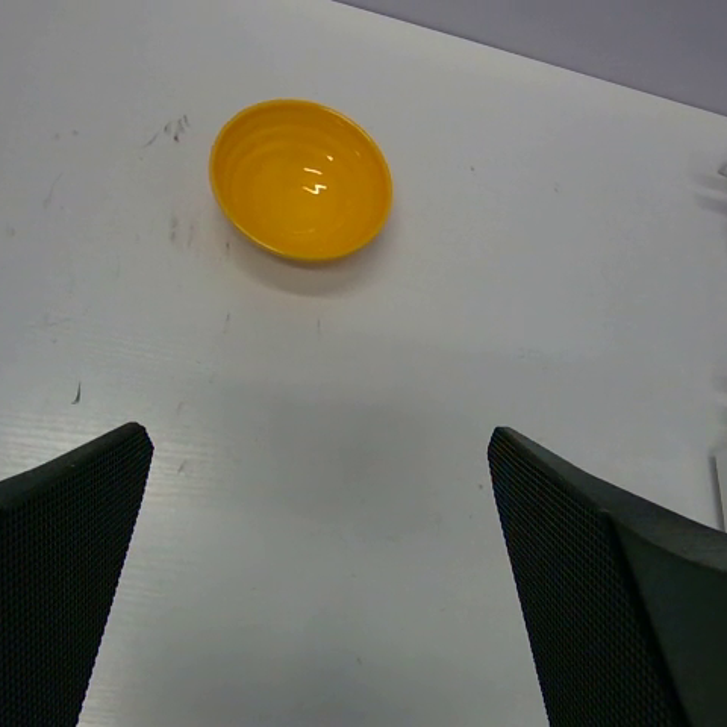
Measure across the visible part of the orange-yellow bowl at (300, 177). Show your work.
Actual span ≈ 12.4 cm
Edge pixels: (237, 115), (366, 244)
Span in the image = sqrt((366 - 237)^2 + (244 - 115)^2) = 182 px
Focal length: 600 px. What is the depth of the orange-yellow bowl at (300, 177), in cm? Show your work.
Distance from the camera = focal length * actual span / span in the image = 600 * 12.4 / 182 = 40.9 cm
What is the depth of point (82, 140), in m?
0.417
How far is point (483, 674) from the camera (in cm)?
38.0
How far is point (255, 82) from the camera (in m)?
0.469
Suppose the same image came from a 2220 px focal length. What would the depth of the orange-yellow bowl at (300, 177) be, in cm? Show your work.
Distance from the camera = focal length * actual span / span in the image = 2220 * 12.4 / 182 = 151.3 cm
